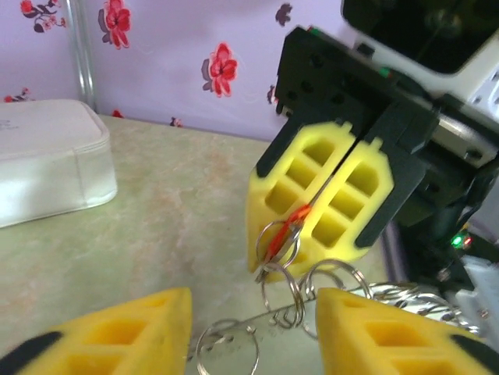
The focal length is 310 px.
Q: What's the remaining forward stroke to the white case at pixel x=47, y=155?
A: 260 mm in the pointing direction.
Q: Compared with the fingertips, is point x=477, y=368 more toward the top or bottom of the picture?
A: Point x=477, y=368 is closer to the bottom edge than the fingertips.
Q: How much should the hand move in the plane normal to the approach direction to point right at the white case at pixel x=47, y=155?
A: Go 247 mm to the left and 71 mm down.
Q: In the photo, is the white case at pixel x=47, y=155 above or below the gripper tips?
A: The white case at pixel x=47, y=155 appears above the gripper tips in the photo.
